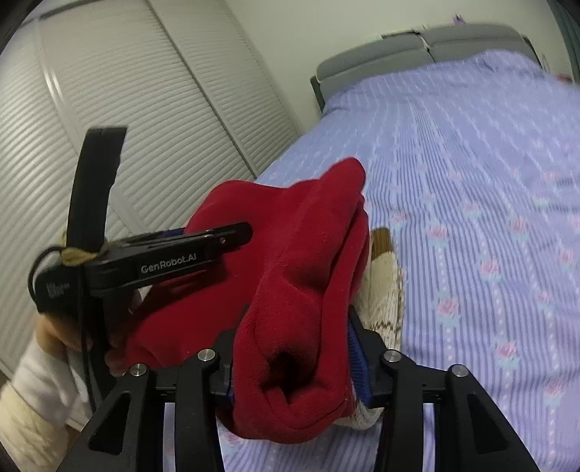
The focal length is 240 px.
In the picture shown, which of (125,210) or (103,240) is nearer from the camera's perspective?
(103,240)

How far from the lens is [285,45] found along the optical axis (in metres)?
1.608

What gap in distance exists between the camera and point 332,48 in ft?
4.915

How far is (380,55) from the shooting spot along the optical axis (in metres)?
1.230

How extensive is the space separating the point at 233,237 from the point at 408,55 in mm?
1780

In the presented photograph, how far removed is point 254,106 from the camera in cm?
164.9

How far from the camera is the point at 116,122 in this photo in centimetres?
82.5

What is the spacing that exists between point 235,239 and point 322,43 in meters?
2.116

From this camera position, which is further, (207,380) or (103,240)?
(103,240)

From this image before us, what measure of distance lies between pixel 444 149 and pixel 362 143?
0.800ft

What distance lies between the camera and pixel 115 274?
116 millimetres

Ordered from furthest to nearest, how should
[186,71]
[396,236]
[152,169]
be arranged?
[186,71] → [152,169] → [396,236]

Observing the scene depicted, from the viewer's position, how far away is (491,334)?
0.126 m

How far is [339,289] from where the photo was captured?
0.094 meters

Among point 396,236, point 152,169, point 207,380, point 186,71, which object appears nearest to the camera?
point 207,380

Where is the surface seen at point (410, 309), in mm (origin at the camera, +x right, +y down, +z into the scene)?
(109, 66, 190)

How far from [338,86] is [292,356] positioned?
1829 millimetres

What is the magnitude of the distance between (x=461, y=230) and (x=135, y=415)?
291 millimetres

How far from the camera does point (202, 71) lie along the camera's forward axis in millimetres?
1249

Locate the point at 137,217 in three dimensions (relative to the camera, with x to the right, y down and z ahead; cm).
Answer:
(-68.5, -9.1, 91.5)

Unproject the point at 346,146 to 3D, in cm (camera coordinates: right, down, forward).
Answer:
(15.2, -24.2, 60.2)

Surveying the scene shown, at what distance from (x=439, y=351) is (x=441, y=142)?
0.399 meters

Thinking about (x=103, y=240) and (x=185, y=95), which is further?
(x=185, y=95)
